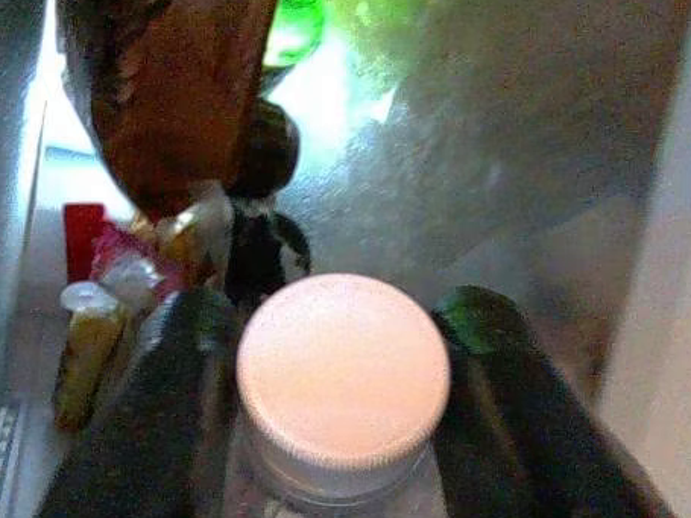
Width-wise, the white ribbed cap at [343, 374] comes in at 0.03 metres.
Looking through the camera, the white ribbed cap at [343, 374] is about 0.08 metres away.
